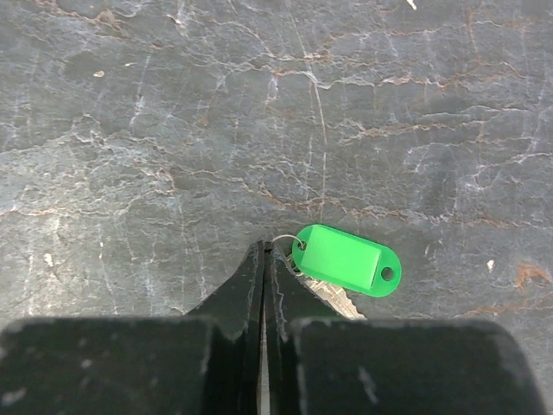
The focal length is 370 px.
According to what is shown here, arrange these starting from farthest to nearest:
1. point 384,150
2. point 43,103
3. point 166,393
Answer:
point 384,150, point 43,103, point 166,393

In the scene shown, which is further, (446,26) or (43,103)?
(446,26)

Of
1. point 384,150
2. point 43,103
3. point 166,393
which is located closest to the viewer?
point 166,393

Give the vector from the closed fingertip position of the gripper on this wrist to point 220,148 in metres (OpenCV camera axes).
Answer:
(-0.018, -0.041, 0.003)

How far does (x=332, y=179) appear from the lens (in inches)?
6.34

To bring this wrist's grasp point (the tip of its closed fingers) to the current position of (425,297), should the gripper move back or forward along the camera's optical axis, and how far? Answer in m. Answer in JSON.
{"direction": "forward", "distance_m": 0.020}

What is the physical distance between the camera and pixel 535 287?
17.9cm

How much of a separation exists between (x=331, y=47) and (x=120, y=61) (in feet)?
0.286

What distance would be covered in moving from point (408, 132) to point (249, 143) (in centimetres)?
7.1

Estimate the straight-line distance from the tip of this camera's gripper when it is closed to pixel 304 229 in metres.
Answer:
0.019

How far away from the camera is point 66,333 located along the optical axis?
0.033 metres

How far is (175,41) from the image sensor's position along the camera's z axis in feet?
0.490

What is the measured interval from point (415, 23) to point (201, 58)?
0.096 metres

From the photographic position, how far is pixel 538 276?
17.9 centimetres

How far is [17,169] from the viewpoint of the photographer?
0.140 m

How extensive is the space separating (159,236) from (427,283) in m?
0.119

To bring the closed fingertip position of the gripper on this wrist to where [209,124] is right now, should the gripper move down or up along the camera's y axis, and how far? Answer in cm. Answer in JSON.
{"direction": "up", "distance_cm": 5.1}

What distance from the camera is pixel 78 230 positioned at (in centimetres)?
14.4

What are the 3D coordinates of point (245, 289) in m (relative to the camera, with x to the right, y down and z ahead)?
(-0.008, 0.021, 0.098)

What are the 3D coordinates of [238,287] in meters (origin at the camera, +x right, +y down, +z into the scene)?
(-0.010, 0.021, 0.099)

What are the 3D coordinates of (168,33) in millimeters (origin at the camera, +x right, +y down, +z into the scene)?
(-43, -70, 149)

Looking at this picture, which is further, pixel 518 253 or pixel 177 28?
pixel 518 253

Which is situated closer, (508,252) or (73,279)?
(73,279)

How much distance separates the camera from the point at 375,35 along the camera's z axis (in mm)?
164

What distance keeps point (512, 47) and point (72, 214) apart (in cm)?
20.8

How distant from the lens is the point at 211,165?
5.99 inches

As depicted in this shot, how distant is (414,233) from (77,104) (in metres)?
0.151
